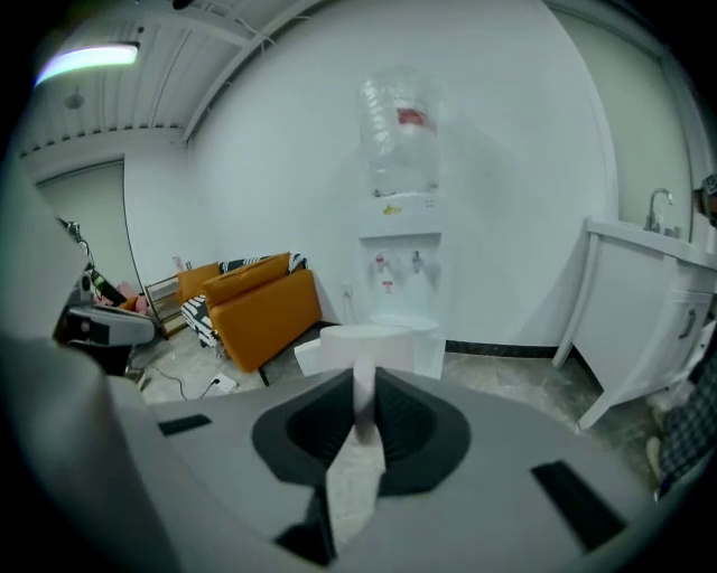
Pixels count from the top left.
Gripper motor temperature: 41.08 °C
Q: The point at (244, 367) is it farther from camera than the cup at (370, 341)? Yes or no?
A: yes
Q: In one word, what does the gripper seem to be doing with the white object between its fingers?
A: Holding
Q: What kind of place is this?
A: It is an indoor room with white walls, a seating area and a sink counter.
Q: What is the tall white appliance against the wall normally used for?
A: Dispensing drinking water
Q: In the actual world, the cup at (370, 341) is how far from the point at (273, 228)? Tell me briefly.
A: That's roughly 1364 mm.
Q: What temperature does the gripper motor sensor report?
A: 41.08 °C
